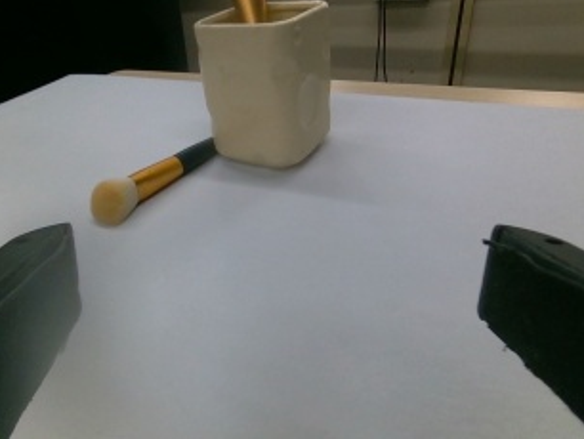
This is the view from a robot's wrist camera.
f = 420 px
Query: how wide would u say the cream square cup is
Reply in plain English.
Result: Side to side, the width of the cream square cup is about 3.7 inches.
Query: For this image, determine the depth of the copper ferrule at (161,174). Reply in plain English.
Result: The copper ferrule at (161,174) sits 12.5 inches from the camera.
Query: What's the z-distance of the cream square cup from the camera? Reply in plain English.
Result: The camera sees the cream square cup at a depth of 10.7 inches.
